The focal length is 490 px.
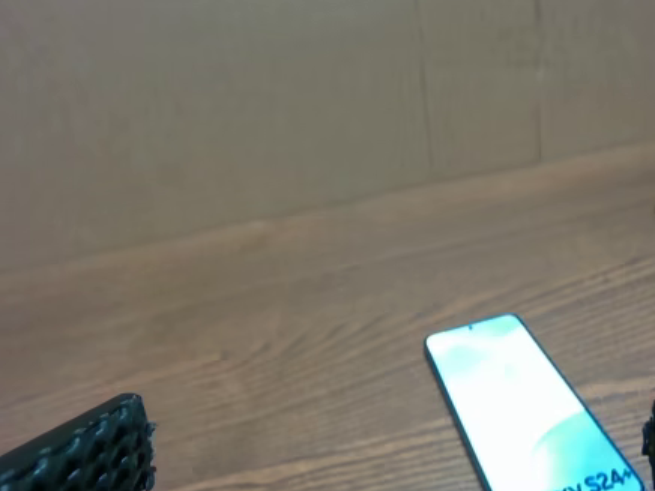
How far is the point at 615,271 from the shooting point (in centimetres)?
38.2

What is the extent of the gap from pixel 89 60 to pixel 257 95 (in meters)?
0.17

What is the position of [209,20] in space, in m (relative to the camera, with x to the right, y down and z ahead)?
(-0.123, -0.240, 0.538)

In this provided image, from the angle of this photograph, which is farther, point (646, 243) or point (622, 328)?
point (646, 243)

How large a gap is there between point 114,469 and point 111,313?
0.45 metres

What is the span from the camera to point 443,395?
311 mm

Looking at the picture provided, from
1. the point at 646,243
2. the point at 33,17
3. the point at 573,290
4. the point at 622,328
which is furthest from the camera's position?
the point at 33,17

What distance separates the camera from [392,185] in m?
0.63

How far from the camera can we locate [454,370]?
0.32 metres

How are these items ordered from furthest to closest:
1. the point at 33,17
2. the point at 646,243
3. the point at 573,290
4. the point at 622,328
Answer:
1. the point at 33,17
2. the point at 646,243
3. the point at 573,290
4. the point at 622,328

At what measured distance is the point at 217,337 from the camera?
423mm

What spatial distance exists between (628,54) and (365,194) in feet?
1.24

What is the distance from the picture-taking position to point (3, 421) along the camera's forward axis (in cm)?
38.8

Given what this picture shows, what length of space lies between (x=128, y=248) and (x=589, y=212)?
531 mm

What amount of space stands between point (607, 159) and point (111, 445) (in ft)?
2.12

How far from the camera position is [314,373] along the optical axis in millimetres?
356

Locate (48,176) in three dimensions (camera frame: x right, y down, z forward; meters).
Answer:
(-0.316, -0.079, 0.599)

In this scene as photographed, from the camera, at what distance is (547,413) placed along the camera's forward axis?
271 millimetres

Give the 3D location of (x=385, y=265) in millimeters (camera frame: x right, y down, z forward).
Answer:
(57, 19, 468)

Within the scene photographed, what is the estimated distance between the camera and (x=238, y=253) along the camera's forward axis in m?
0.55

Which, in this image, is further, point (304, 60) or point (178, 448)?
point (304, 60)

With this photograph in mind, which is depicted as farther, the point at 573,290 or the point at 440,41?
the point at 440,41

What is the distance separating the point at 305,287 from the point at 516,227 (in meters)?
0.22
